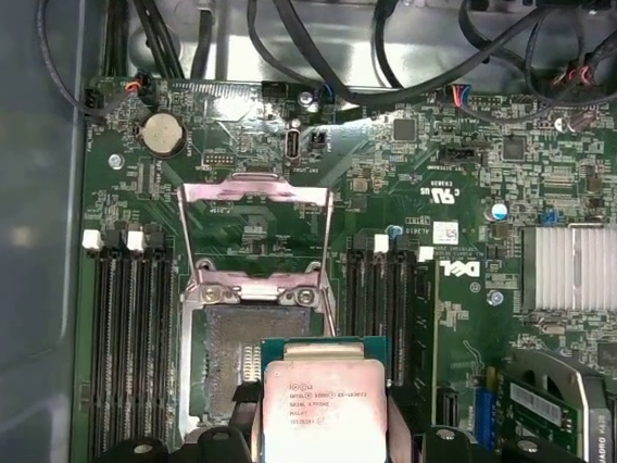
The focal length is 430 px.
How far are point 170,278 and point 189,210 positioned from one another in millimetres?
36

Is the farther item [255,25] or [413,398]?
[255,25]

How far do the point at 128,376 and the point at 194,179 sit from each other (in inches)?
4.07

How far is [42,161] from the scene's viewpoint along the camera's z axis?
183 mm

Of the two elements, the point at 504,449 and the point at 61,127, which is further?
the point at 61,127

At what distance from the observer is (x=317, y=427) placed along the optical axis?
144 mm

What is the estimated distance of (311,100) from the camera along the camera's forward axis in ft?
0.730

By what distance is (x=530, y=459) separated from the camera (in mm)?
96

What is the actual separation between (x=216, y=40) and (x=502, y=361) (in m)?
0.230

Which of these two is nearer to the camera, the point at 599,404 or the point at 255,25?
the point at 599,404

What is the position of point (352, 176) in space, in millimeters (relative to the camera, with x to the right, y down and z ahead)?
(23, -28, 223)

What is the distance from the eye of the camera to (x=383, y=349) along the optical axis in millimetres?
153

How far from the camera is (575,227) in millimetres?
223

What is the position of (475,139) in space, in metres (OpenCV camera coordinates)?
(0.087, -0.048, 0.226)

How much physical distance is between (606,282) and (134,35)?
0.927 ft

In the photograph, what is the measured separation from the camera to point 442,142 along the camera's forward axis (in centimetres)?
22.6

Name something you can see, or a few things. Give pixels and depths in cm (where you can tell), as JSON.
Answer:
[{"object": "load plate", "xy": [256, 191]}, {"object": "motherboard", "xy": [465, 211], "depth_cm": 22.4}, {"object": "open socket", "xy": [246, 351], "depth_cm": 21.1}, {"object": "cpu", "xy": [324, 416], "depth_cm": 14.5}, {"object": "finned heatsink", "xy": [573, 267], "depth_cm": 21.7}]

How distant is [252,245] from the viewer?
0.218 metres
